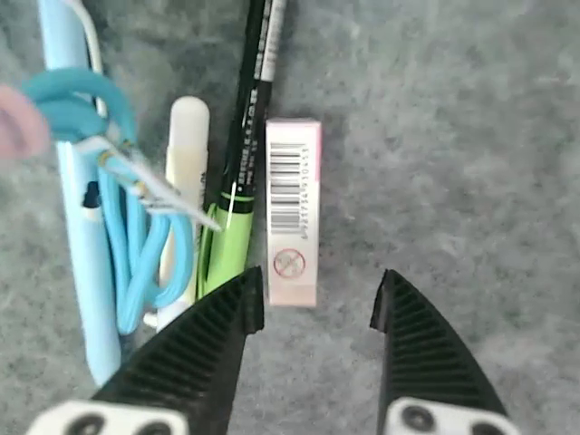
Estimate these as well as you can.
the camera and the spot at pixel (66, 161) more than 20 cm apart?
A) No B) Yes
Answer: A)
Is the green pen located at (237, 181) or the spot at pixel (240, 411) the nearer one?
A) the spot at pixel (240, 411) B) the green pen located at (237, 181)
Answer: B)
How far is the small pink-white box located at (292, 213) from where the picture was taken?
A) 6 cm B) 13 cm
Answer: B)
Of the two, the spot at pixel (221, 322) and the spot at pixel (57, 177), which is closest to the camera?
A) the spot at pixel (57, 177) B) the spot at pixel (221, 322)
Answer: B)
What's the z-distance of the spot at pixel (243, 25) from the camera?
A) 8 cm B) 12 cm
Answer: B)
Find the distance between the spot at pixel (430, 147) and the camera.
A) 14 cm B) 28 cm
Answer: A)
